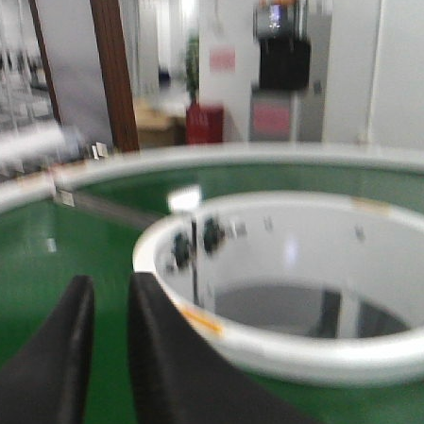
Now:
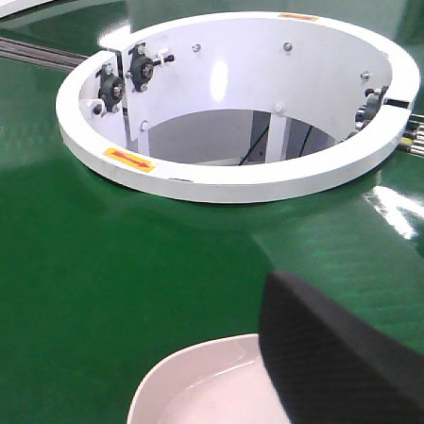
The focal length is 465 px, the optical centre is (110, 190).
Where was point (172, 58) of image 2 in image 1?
[244, 231]
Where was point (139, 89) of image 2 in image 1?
[210, 255]
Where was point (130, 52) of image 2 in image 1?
[205, 223]
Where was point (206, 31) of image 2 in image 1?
[279, 213]
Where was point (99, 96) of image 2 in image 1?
[172, 257]
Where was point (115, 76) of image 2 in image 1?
[189, 242]
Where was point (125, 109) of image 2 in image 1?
[195, 271]
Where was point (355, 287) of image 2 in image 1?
out of view
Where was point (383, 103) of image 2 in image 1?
out of view
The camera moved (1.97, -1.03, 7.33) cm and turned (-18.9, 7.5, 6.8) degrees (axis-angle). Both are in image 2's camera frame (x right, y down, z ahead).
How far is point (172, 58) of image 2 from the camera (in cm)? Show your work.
Match in image 1: (244, 231)
Lens distortion: small
Corrected for the turn = (244, 231) rotated by (18.9, -7.5, -6.8) degrees = (177, 64)
Parallax in y = 64 - 58 = 6 px, too small to triangulate
Depth by eye: about 105.5 cm
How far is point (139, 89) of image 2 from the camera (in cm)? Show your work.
Match in image 1: (210, 255)
Lens distortion: small
Corrected for the turn = (210, 255) rotated by (18.9, -7.5, -6.8) degrees = (146, 92)
Parallax in x = 146 - 139 = 7 px, too small to triangulate
Depth by eye: about 104.7 cm
